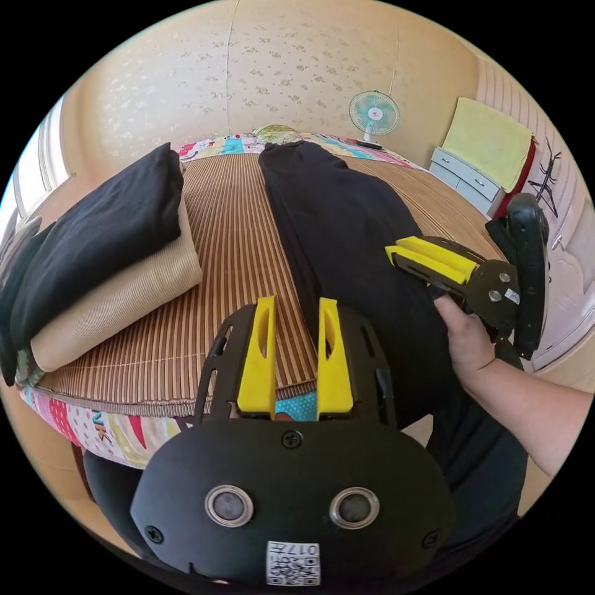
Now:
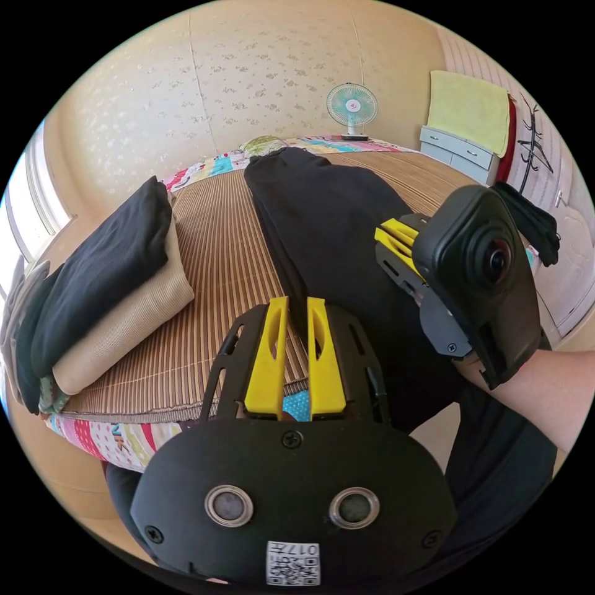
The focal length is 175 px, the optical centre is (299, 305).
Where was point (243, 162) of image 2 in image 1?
[255, 147]
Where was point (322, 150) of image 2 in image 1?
[336, 151]
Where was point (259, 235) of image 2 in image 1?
[271, 226]
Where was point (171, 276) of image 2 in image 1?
[181, 254]
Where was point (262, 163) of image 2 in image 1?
[278, 152]
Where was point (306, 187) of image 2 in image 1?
[324, 186]
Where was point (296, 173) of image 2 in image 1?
[314, 170]
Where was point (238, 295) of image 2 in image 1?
[249, 286]
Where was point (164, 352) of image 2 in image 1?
[160, 338]
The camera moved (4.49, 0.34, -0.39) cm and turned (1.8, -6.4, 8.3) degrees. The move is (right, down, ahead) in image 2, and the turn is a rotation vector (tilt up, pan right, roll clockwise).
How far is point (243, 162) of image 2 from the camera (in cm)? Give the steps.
In image 1: (255, 147)
Lens distortion: too large to triangulate
Estimated depth ≈ 92.8 cm
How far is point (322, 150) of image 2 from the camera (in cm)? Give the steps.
In image 1: (336, 151)
Lens distortion: too large to triangulate
Estimated depth ≈ 86.3 cm
